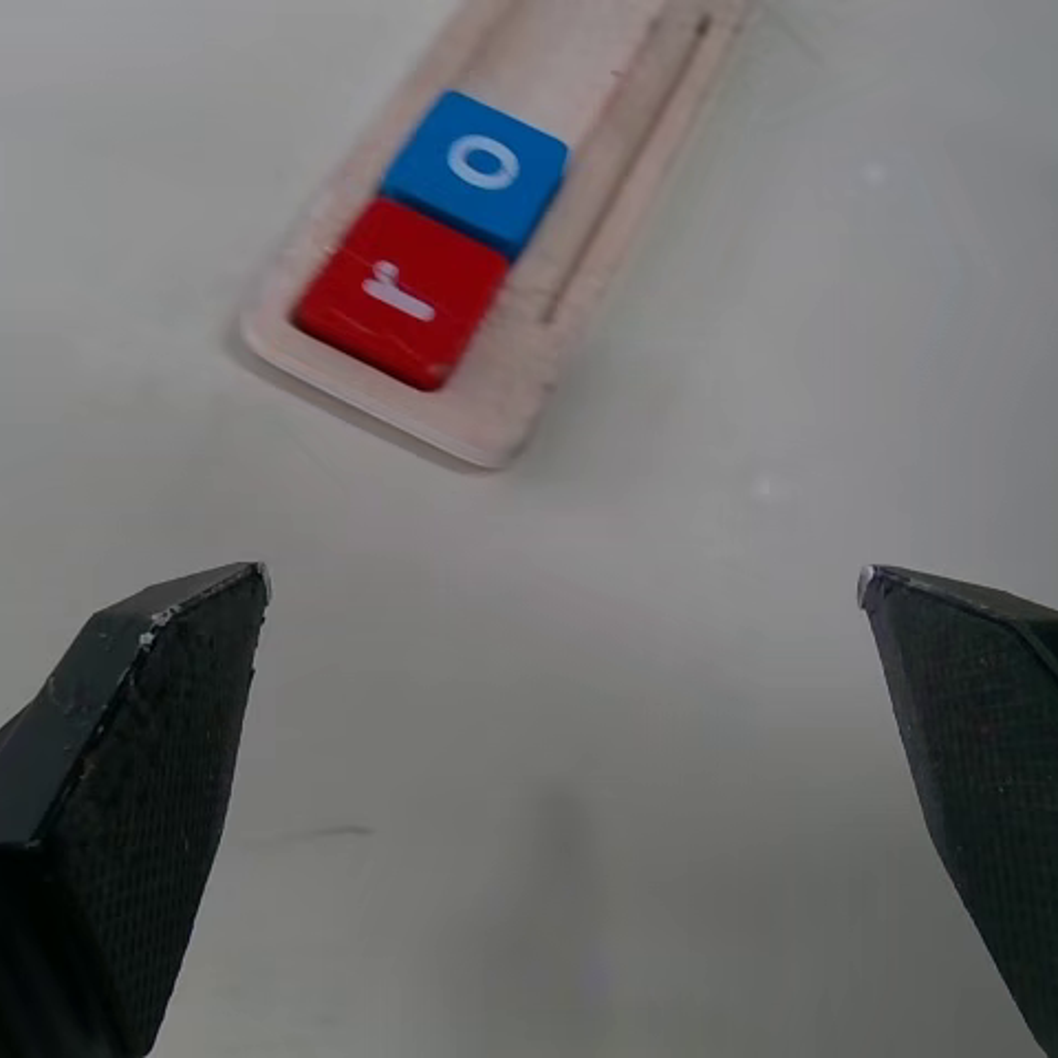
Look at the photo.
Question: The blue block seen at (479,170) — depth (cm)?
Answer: 17.8cm

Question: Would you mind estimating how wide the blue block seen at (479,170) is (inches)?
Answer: 1.2in

